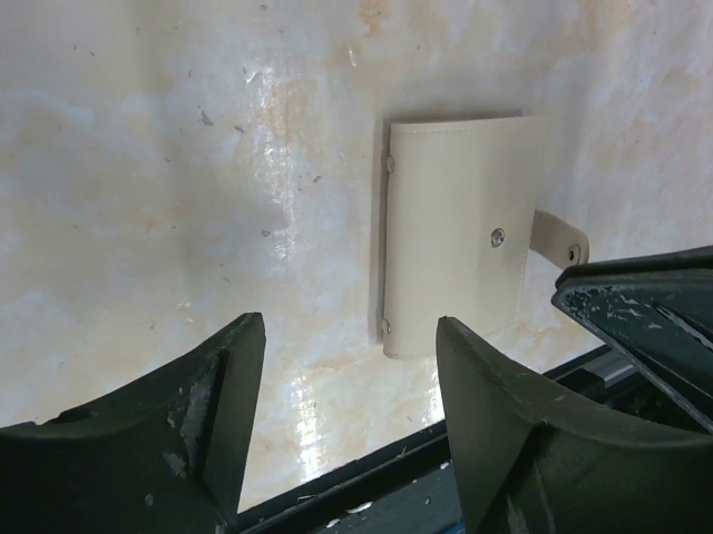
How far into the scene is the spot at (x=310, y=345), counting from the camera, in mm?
211 mm, roughly.

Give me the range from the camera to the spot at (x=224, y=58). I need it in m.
Depth: 0.153 m.

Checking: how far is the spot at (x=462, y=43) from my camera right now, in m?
Approximately 0.196 m.

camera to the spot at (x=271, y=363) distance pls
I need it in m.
0.203 m or so.

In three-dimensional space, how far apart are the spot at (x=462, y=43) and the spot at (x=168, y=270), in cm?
About 14.6 cm.

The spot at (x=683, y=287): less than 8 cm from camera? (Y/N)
N

